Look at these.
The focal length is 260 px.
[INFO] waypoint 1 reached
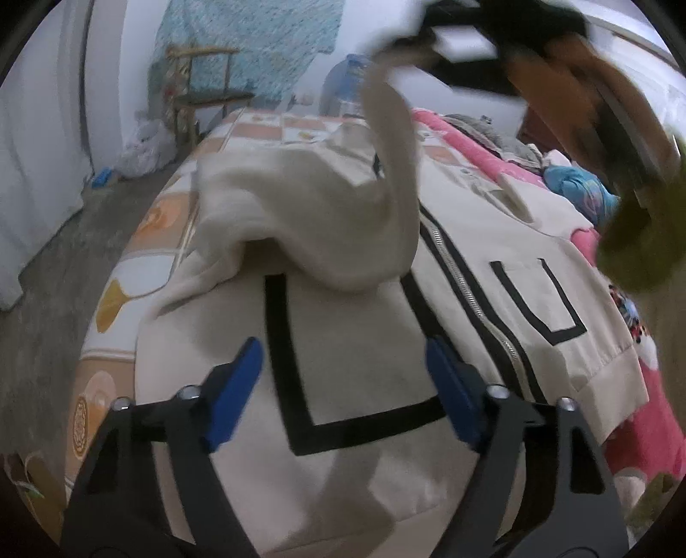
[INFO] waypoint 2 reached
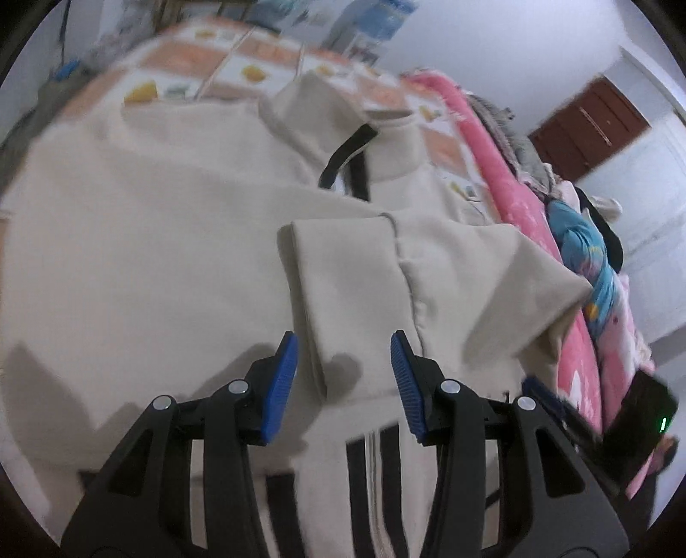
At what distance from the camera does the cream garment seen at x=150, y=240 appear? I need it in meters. 0.111
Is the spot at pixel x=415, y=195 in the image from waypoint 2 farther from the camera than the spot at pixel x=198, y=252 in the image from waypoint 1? Yep.
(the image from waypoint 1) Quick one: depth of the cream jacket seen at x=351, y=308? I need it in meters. 0.184
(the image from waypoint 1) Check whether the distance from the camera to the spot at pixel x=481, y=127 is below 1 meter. Yep.
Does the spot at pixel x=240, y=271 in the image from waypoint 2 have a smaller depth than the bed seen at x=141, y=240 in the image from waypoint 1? Yep.
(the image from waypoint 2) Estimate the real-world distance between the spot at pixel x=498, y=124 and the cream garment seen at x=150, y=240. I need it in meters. 0.760
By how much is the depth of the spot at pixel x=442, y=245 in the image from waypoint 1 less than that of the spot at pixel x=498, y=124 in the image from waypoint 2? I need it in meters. 0.260
